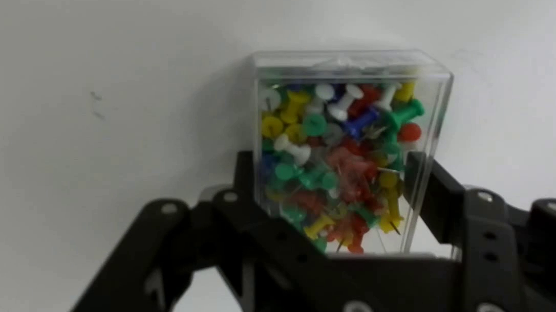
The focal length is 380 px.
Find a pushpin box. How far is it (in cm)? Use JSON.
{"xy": [350, 106], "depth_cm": 13.6}
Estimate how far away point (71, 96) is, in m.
0.15
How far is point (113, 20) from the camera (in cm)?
13.8
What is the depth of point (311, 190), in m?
0.15
